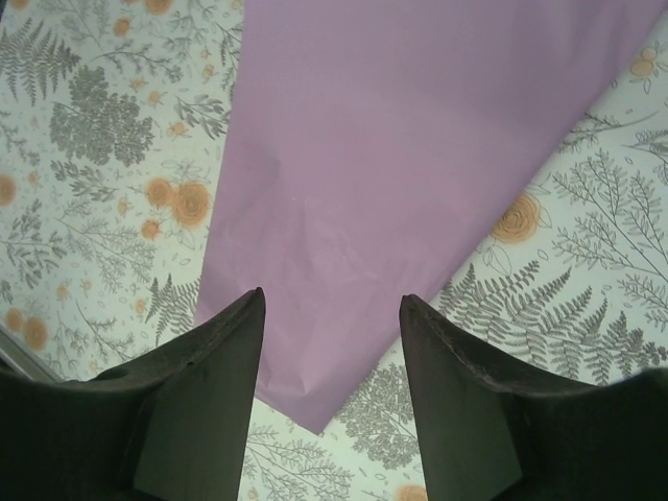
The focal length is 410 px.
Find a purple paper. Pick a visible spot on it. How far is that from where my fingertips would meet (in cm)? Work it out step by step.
Where the fingertips would meet: at (331, 301), depth ≈ 14.9 cm
Purple paper: at (395, 120), depth ≈ 31.3 cm
Ahead = object depth - fingertip depth = 31.3 - 14.9 = 16.4 cm
Right of the fingertips ≈ 4.7 cm
Down from the fingertips ≈ -11.7 cm
Straight-line distance = √(ahead² + right² + down²) = √(16.4² + 4.7² + (-11.7)²) = 20.7 cm
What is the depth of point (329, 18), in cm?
32.1
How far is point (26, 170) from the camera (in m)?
0.487
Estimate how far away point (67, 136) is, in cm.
46.4
